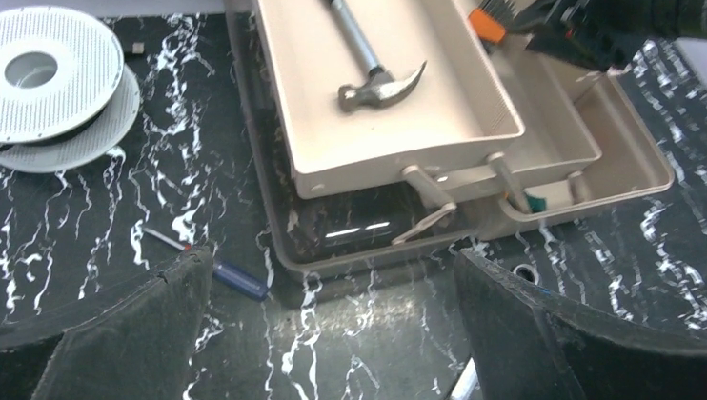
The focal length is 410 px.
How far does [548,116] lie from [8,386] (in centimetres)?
47.0

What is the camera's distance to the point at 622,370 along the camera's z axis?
6.3cm

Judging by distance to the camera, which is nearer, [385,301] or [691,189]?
[385,301]

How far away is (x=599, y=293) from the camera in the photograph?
515 millimetres

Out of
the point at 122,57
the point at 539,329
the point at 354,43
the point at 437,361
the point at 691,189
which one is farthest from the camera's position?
the point at 691,189

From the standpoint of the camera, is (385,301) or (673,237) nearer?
(385,301)

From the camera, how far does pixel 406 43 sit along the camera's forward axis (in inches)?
14.82

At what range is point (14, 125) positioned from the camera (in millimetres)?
423

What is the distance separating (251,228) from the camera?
482mm

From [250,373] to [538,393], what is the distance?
382 mm

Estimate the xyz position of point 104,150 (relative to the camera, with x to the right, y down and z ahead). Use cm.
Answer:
(-30.2, -6.1, 48.5)

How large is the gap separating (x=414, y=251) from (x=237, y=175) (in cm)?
23.7

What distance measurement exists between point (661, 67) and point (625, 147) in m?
0.32

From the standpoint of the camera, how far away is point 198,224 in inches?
18.66

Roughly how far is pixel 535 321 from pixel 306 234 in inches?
16.17

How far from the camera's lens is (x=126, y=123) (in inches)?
19.97

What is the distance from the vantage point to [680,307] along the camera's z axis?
0.52 m

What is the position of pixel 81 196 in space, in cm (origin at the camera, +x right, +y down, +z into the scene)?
(-31.8, -0.4, 46.6)

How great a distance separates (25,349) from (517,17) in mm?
437

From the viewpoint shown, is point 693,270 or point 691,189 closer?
point 693,270

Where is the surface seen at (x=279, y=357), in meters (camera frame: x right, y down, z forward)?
(-0.078, 0.166, 0.425)

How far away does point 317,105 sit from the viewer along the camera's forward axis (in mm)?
335

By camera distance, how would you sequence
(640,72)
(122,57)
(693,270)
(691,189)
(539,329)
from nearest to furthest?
(539,329) < (122,57) < (693,270) < (691,189) < (640,72)
